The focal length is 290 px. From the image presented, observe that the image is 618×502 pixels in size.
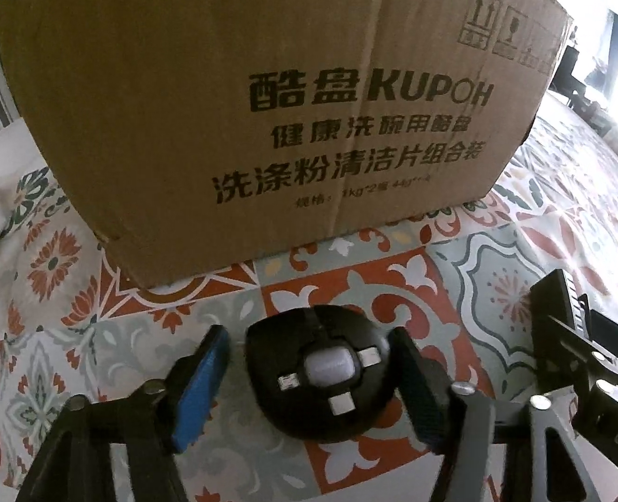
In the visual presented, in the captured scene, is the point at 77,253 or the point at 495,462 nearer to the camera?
the point at 495,462

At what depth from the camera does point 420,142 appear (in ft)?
0.362

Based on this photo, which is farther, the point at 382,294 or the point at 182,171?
the point at 382,294

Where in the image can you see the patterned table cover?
(53,328)

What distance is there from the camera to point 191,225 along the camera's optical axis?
105 mm

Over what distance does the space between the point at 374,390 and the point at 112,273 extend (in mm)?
146

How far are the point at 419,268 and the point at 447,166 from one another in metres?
0.057

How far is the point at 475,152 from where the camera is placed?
0.420ft

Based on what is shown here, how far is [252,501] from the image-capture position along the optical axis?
0.081m

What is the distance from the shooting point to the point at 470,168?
5.50 inches

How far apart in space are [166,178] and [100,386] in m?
0.105

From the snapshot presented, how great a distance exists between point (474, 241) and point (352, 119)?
122 millimetres

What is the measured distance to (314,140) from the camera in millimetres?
93

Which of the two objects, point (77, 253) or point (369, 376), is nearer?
point (369, 376)

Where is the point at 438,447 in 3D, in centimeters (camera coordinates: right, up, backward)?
(3.5, -5.3, -6.0)

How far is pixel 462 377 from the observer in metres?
0.114

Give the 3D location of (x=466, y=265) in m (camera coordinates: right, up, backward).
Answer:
(0.092, -0.008, -0.152)

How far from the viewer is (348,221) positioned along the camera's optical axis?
5.61 inches
